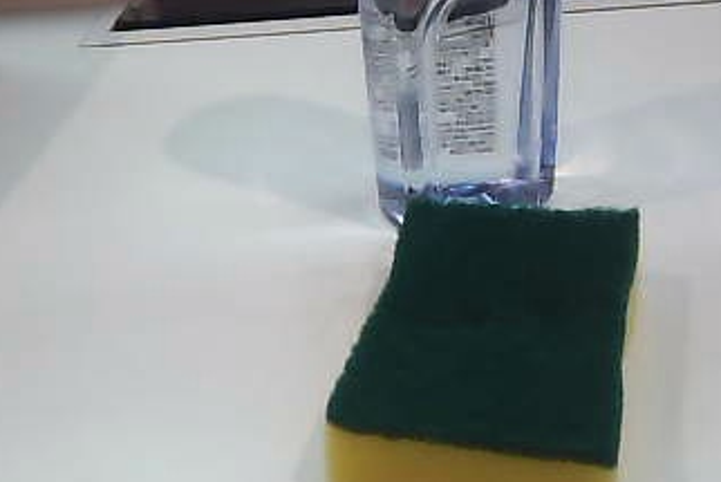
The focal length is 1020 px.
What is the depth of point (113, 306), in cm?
34.6
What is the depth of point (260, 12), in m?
0.536
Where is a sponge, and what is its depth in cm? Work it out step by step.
Position in the image: (478, 402)
Edge pixels: (353, 352), (618, 377)
Apparent size = √((618 − 353)² + (377 − 352)²) = 266 px
Real size ≈ 6.6 cm
Distance from the camera = focal length × real size ÷ apparent size = 1020 × 6.6 ÷ 266 = 25.3 cm
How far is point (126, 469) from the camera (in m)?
0.283
